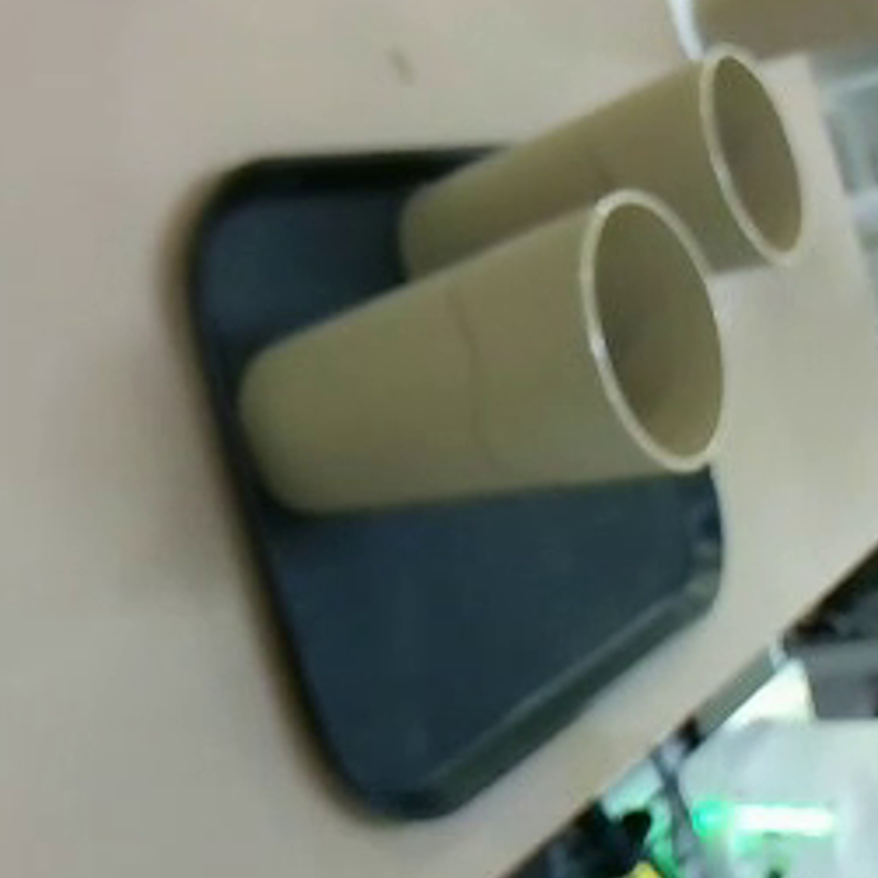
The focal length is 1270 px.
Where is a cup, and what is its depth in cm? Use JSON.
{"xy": [557, 362], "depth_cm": 35.3}
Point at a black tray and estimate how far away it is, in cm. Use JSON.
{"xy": [449, 627], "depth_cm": 52.0}
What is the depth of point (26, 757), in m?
0.357
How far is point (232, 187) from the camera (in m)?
0.455
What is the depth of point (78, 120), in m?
0.413
